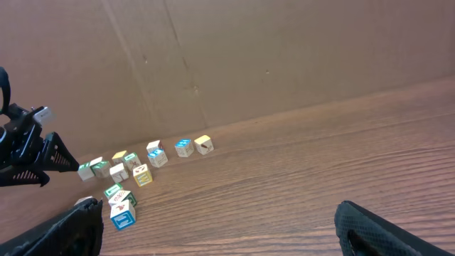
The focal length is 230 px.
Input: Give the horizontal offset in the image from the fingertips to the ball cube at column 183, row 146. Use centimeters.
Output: left: 9.8
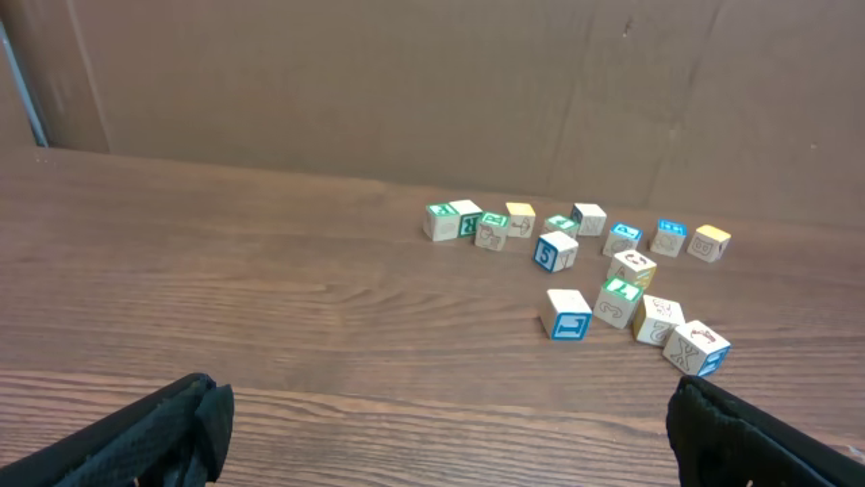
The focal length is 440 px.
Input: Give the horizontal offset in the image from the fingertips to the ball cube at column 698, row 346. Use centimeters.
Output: right: 20.3
